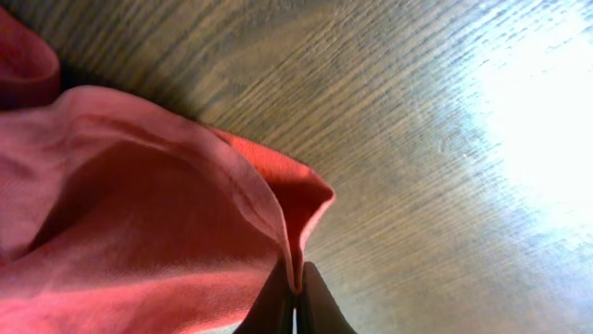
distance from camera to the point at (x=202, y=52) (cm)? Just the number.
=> 8.5
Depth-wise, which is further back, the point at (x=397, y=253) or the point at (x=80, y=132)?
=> point at (x=397, y=253)
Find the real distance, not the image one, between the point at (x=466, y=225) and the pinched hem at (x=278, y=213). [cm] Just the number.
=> 7.3
